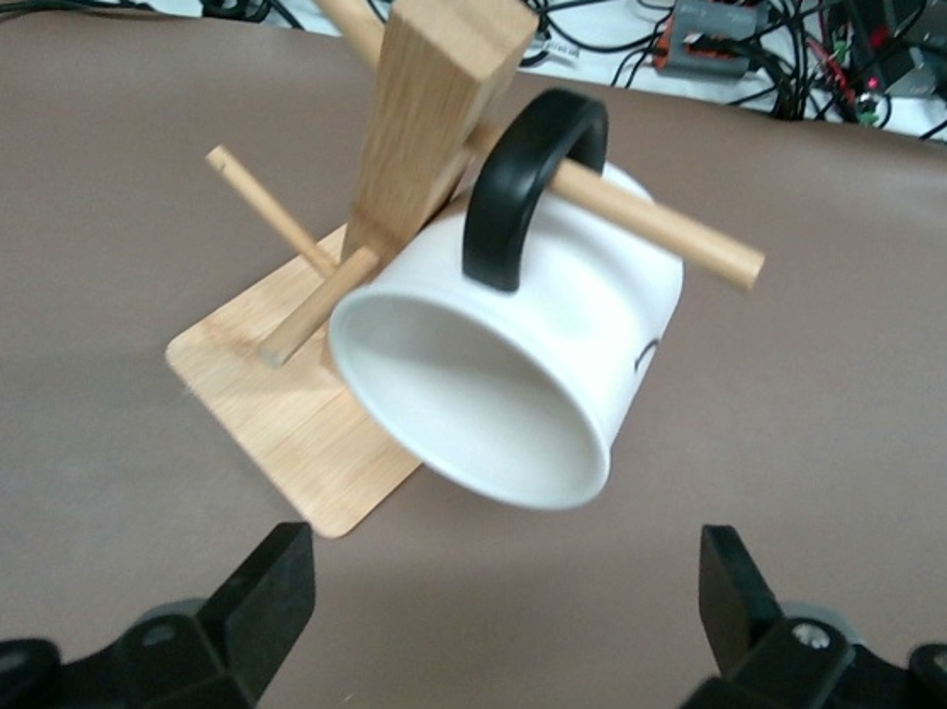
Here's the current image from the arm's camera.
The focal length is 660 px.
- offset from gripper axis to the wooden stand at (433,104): 1.7 cm to the left; 11.2 cm up.
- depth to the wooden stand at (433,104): 15.5 cm.
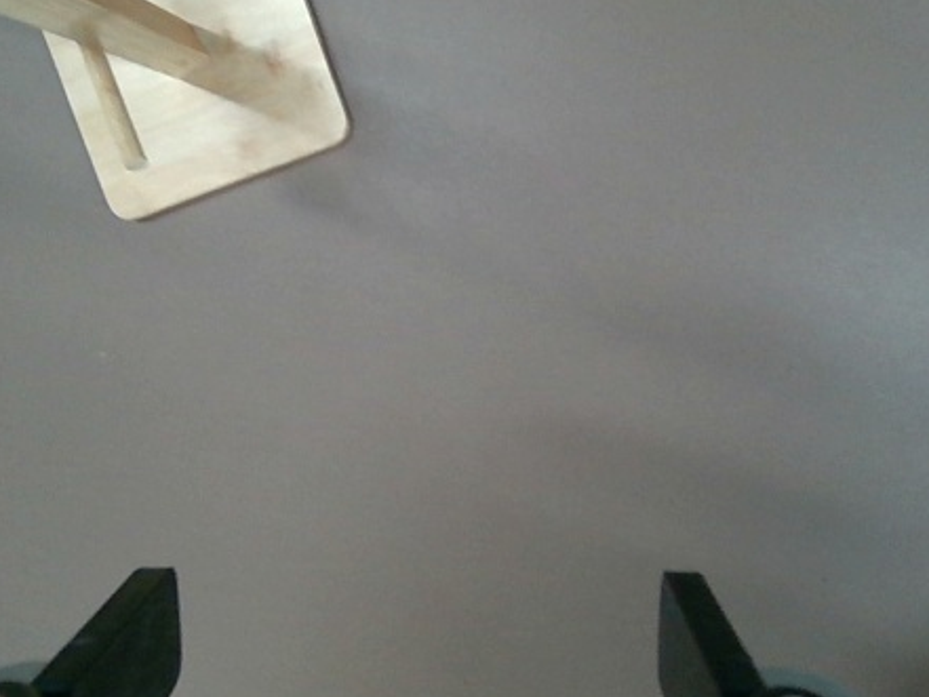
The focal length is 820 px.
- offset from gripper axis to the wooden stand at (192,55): 15.2 cm to the left; 18.1 cm up.
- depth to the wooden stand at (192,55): 47.4 cm.
